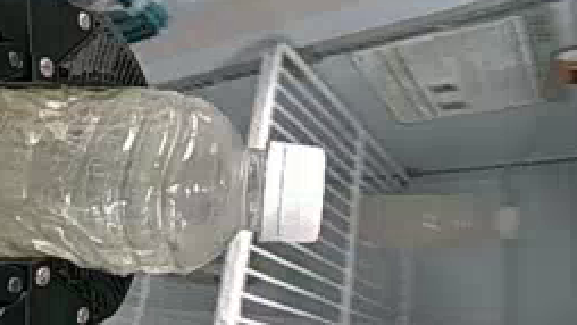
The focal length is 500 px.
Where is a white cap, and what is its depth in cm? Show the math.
Pixel: (294, 162)
Opposite edges: (290, 239), (297, 146)
Size in the image = sqrt((297 - 290)**2 + (239 - 146)**2) = 93 px
True size ~ 2.8 cm
Distance from the camera = focal length * true size / size in the image = 500 * 2.8 / 93 = 15.1 cm
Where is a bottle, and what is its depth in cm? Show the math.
Pixel: (110, 178)
Opposite edges: (106, 269), (109, 89)
Size in the image = sqrt((109 - 106)**2 + (269 - 89)**2) = 180 px
True size ~ 5.1 cm
Distance from the camera = focal length * true size / size in the image = 500 * 5.1 / 180 = 14.2 cm
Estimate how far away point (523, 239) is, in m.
0.579
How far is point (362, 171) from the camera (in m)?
0.522
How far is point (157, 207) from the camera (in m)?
0.133
